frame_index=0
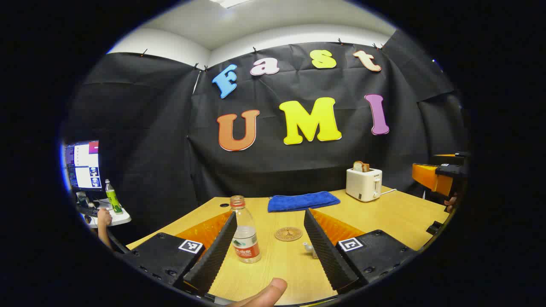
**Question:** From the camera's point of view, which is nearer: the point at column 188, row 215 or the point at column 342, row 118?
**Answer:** The point at column 188, row 215, it seems.

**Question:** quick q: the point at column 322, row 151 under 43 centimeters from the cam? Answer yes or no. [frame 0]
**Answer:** No

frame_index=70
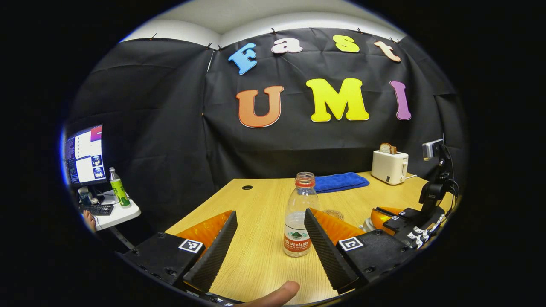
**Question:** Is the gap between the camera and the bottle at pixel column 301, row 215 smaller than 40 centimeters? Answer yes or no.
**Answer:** Yes

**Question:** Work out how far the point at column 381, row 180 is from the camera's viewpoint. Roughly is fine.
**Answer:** Estimated at 50 centimeters.

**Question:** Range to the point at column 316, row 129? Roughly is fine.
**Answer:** The depth is 66 centimeters.

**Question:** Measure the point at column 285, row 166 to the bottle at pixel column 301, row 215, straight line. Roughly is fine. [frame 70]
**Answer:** roughly 56 centimeters

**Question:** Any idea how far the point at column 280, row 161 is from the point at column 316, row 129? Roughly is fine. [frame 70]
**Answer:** Best guess: 27 centimeters.

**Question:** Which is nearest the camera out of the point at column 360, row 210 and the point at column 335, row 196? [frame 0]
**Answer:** The point at column 360, row 210 is closer to the camera.

